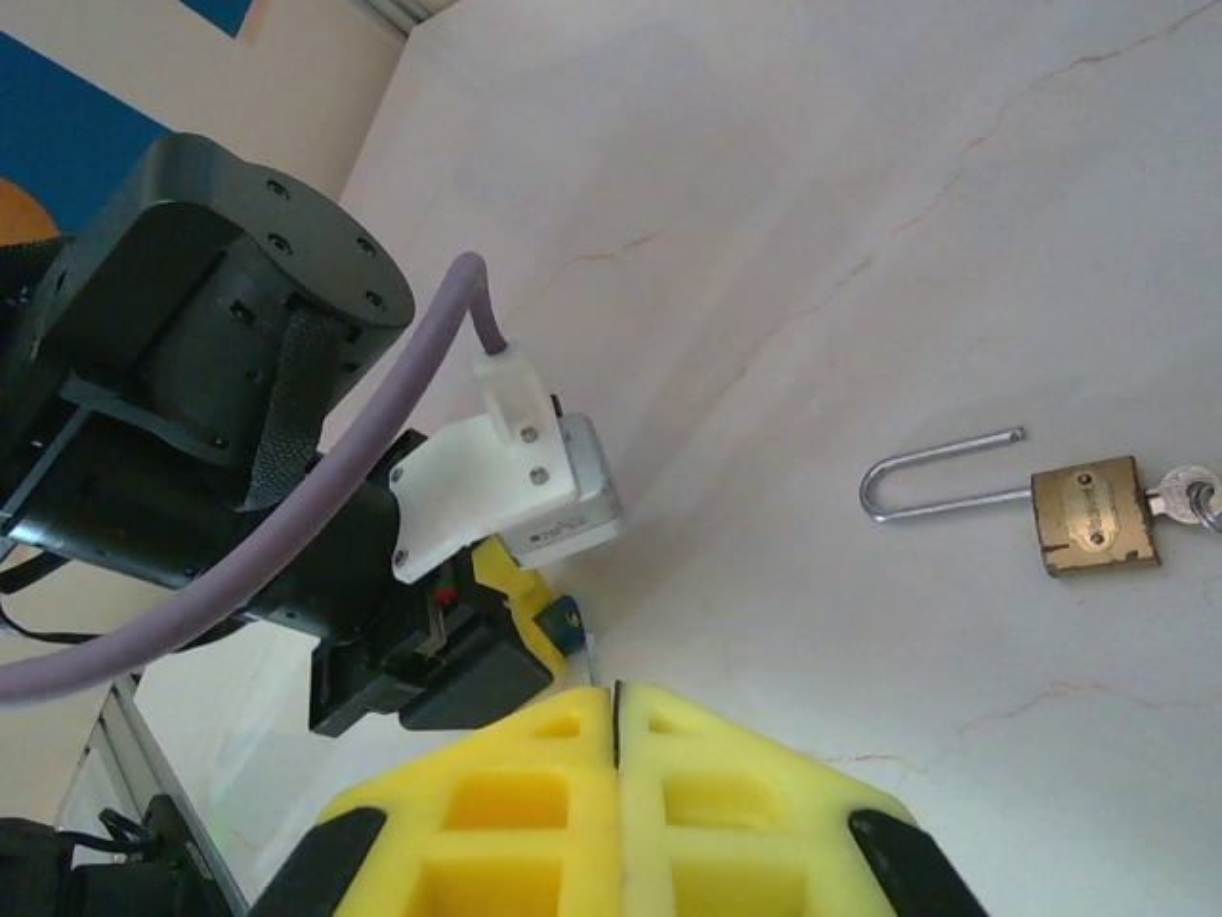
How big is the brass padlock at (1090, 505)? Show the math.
True span ≈ 2.8 cm
Edges: (1083, 466), (1102, 565)
Span in the image = √((1102 - 1083)² + (565 - 466)²) = 101 px
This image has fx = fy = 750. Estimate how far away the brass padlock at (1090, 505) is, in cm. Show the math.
Distance = focal length · true span / span in the image = 750 · 2.8 / 101 = 20.8 cm
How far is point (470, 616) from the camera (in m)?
0.258
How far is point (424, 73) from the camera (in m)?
0.693
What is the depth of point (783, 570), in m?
0.270
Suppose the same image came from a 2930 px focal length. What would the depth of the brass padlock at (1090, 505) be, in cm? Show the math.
Distance = focal length · true span / span in the image = 2930 · 2.8 / 101 = 81.2 cm
